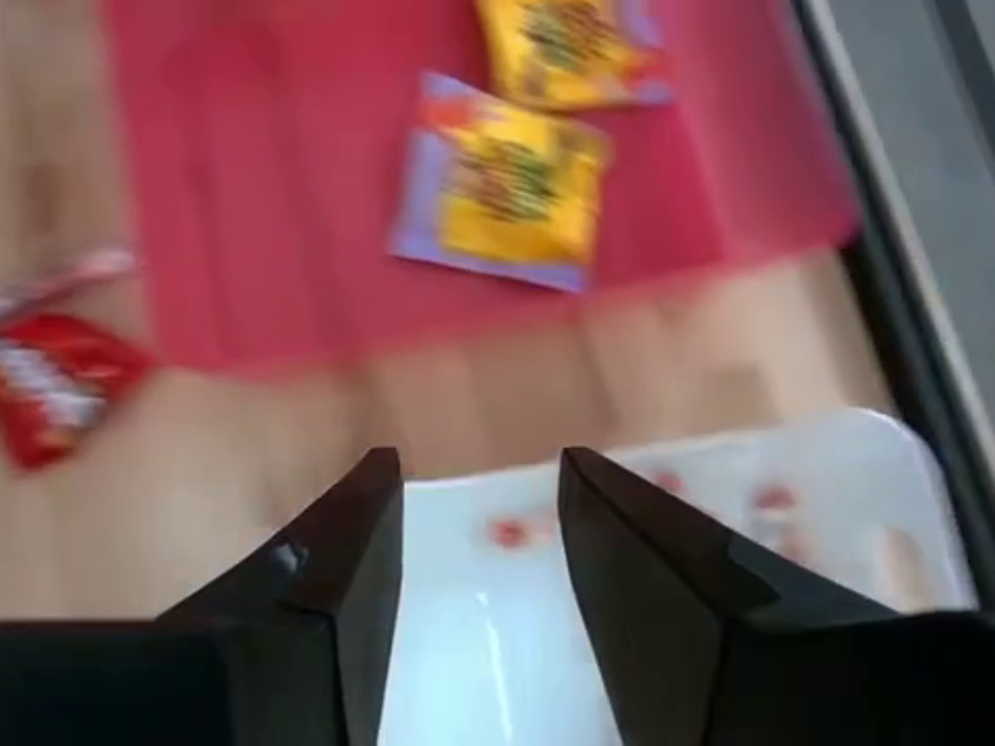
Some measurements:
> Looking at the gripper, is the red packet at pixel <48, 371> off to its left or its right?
Left
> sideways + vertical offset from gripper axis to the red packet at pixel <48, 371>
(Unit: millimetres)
Left: 158 mm, down: 35 mm
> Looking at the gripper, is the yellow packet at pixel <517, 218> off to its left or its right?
Right
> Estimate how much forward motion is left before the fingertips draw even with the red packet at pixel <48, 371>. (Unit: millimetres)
143 mm
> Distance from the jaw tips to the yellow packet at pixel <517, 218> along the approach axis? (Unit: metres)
0.198 m
